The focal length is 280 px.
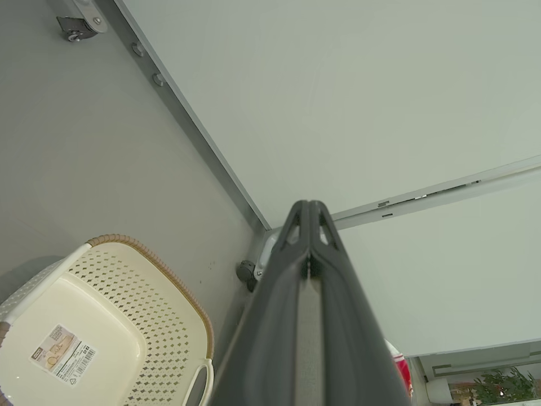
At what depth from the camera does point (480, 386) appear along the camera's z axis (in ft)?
11.316

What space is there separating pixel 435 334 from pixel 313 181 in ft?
3.284

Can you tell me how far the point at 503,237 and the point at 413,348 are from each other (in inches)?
30.79

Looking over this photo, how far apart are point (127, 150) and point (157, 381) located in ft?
1.568

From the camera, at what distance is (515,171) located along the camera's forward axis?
0.706 meters

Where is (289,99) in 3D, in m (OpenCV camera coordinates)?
(0.050, -0.270, 0.709)

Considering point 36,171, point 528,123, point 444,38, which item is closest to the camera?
point 36,171

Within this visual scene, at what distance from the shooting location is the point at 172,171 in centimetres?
76.6

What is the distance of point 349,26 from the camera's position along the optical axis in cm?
58.1

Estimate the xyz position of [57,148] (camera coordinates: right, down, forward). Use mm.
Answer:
(-387, -99, 528)

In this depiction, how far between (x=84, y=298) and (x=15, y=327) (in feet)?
0.324

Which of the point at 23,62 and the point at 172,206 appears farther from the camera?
the point at 172,206

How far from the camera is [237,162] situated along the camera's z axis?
0.861m

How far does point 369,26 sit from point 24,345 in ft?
2.734

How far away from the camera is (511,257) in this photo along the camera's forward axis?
0.877 metres

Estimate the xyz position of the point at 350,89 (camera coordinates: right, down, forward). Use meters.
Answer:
(0.199, -0.283, 0.663)

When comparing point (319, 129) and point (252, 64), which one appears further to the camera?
point (319, 129)

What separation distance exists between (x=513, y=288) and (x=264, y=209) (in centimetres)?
100.6

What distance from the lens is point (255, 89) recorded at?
71.3 centimetres

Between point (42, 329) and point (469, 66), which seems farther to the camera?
point (469, 66)

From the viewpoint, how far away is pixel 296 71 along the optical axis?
0.665 metres

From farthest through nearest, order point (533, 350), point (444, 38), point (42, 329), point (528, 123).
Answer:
1. point (533, 350)
2. point (528, 123)
3. point (444, 38)
4. point (42, 329)

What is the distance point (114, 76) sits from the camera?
68.1cm
